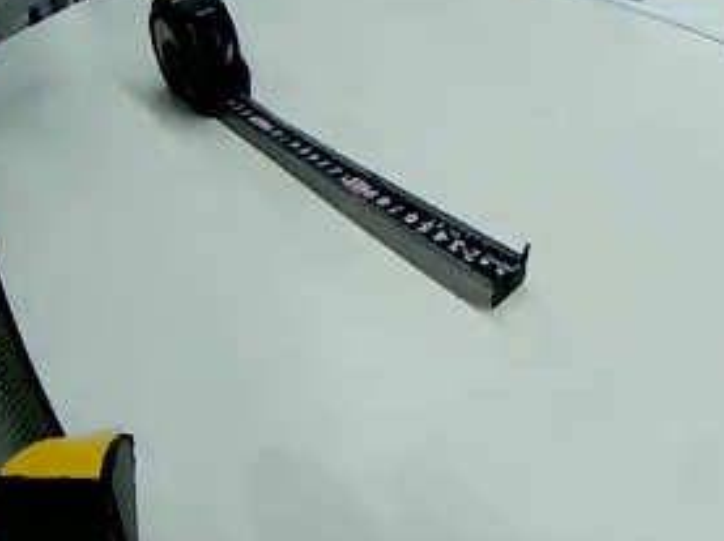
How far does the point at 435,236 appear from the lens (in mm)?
267

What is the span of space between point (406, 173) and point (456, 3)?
0.274m

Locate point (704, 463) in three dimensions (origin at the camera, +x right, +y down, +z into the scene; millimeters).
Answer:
(133, 84, 184)

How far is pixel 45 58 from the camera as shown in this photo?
0.510m

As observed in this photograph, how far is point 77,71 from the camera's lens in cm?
47.4

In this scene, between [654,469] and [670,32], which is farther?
[670,32]

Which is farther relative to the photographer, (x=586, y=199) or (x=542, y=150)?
(x=542, y=150)

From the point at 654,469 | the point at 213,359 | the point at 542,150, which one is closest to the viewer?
the point at 654,469

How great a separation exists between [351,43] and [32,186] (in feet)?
0.942

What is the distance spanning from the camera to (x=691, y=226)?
26.9 cm

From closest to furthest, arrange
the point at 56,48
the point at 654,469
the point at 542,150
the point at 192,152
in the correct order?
the point at 654,469
the point at 542,150
the point at 192,152
the point at 56,48

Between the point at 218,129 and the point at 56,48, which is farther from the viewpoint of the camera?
the point at 56,48

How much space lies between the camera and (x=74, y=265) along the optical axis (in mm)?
295

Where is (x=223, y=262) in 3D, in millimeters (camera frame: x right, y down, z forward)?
(-73, -3, 285)

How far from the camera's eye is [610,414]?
20.7 cm

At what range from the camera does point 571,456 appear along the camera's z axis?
19.9cm

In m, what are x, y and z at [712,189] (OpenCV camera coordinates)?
(0.212, -0.044, 0.287)

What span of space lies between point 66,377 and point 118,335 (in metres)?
0.036

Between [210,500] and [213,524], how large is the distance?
10 millimetres

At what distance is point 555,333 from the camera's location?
23.7 cm

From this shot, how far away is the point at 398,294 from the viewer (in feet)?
0.861

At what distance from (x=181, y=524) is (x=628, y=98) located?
0.386 m

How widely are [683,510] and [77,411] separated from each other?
260 mm
